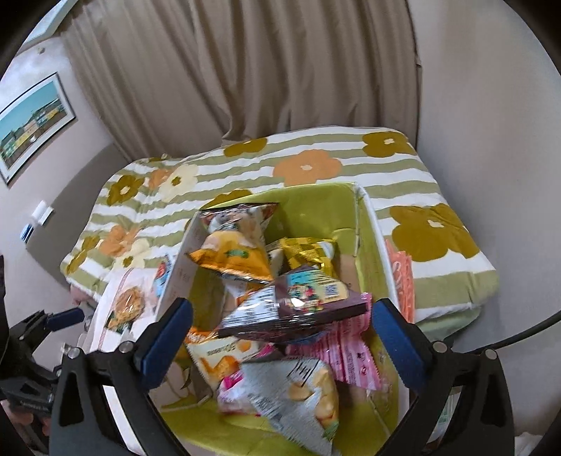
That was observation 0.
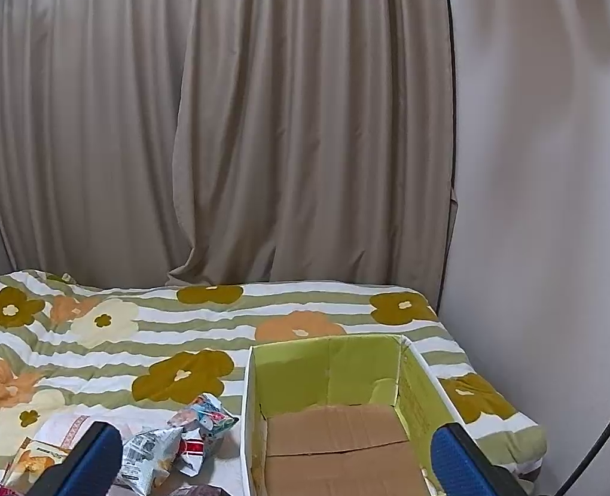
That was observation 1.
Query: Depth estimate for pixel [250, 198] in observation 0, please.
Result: Somewhere near 30.5 centimetres.
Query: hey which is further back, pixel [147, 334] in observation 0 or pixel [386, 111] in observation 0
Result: Pixel [386, 111] in observation 0 is farther.
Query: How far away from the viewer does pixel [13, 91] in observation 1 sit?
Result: The depth is 122.2 centimetres.
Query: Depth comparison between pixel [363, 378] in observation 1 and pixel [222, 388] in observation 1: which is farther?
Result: Pixel [222, 388] in observation 1 is further away.
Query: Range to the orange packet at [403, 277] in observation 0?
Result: Roughly 27.0 centimetres from the viewpoint.
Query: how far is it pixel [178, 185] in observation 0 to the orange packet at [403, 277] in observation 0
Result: About 112.0 centimetres, straight-line.
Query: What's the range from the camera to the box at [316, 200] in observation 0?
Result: Somewhere near 29.7 centimetres.
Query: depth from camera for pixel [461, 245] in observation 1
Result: Estimated at 140.6 centimetres.
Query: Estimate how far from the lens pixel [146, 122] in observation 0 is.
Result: The camera is 122.7 centimetres from pixel [146, 122] in observation 0.
